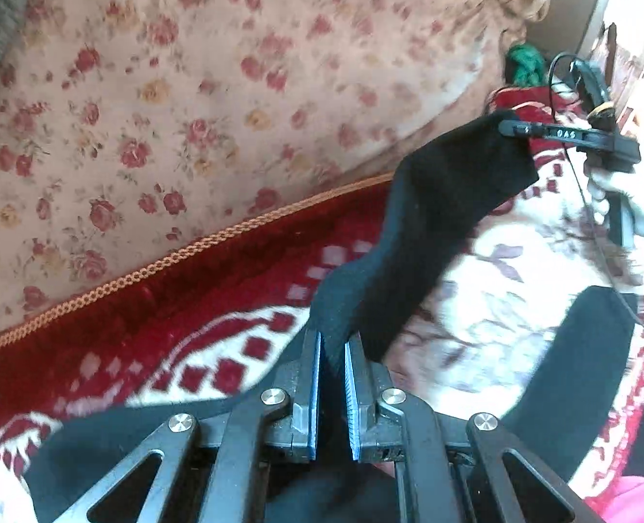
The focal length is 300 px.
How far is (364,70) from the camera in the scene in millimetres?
309

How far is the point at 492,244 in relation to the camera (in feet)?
1.042

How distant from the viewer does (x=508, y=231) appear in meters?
0.340

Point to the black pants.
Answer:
[435,224]

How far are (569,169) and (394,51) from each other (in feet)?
1.130

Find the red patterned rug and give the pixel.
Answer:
(149, 321)

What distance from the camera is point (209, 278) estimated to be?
269mm

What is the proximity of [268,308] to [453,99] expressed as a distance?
1.351 feet

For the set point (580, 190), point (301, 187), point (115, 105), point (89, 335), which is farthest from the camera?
point (580, 190)

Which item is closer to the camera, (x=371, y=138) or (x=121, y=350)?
(x=121, y=350)

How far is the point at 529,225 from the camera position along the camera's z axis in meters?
0.359

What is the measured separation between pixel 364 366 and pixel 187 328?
0.198 m

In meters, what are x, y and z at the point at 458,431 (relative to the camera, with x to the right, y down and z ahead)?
(0.036, 0.045, 0.064)

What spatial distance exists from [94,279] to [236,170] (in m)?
0.170

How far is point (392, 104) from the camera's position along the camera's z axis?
337 millimetres

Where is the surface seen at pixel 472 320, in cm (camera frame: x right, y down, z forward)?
(13.2, 5.1, 23.5)

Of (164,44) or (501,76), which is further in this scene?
(501,76)

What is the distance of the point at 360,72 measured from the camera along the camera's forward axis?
307mm

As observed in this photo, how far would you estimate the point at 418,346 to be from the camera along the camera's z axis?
0.741ft
